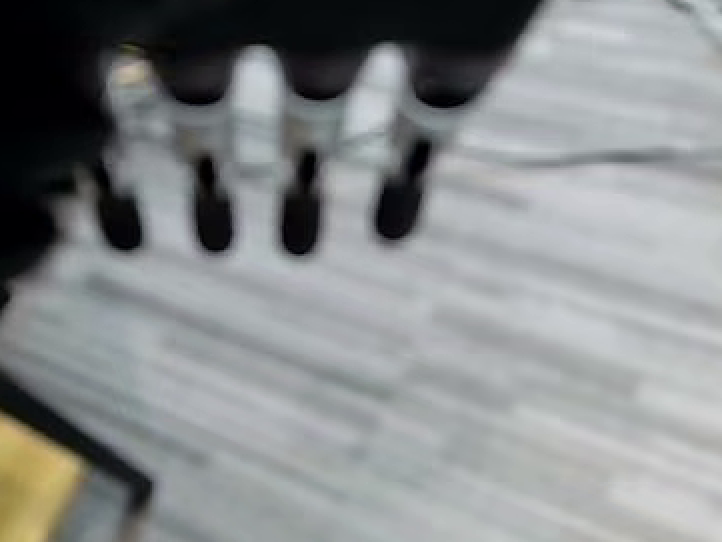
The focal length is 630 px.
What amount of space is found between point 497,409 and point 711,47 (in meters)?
0.62

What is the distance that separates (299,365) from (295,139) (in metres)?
0.59

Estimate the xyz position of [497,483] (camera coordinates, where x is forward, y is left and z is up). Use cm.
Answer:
(63.9, -13.7, -21.4)

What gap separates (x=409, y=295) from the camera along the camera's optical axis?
30.12 inches

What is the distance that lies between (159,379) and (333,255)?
0.866ft

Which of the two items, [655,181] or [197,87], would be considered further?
[655,181]

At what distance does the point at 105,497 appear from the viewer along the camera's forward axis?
2.056ft

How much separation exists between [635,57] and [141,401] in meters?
0.81

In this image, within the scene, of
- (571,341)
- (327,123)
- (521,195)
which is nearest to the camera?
(327,123)

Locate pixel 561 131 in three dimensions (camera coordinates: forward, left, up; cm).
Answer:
(89.8, -25.5, 17.7)

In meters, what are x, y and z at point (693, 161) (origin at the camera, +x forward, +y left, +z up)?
(0.866, -0.402, 0.129)

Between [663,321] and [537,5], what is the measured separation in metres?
0.72

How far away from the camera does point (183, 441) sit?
662 mm

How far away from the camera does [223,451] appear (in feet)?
2.15

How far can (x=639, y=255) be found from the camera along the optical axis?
0.79 meters

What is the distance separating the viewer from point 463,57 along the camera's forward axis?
0.10 meters

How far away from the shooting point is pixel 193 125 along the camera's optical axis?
13.5 centimetres

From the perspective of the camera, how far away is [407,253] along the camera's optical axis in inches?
31.42

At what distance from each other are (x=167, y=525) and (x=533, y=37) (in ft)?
2.73

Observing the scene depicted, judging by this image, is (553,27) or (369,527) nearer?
(369,527)

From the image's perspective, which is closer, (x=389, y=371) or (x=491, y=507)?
(x=491, y=507)

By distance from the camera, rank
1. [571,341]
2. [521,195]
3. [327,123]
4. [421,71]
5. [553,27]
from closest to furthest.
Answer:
[421,71], [327,123], [571,341], [521,195], [553,27]

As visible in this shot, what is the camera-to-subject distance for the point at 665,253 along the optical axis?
0.79m
